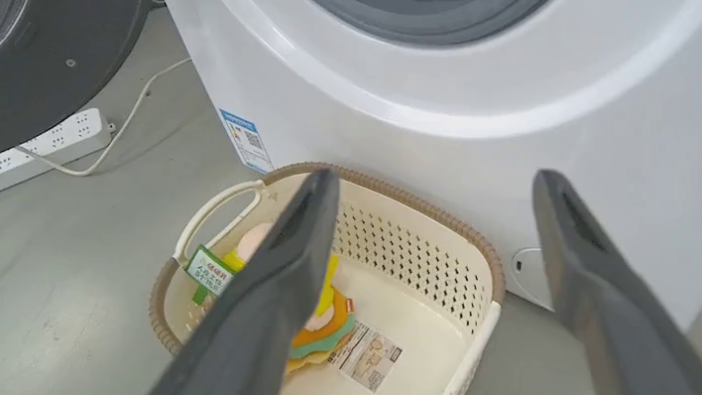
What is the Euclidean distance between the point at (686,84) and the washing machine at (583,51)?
about 0.069 meters
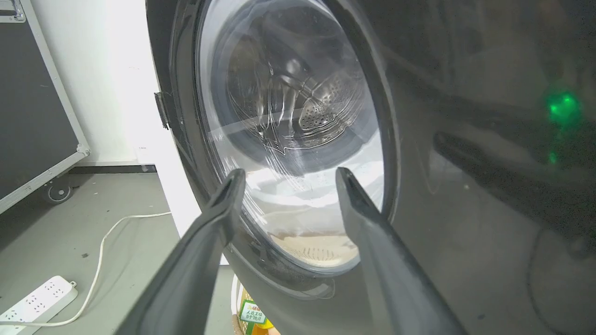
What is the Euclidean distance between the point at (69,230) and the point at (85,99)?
about 0.528 meters
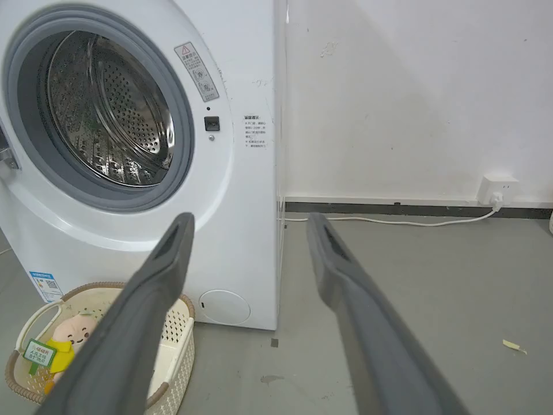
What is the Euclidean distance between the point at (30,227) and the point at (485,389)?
about 0.959 meters
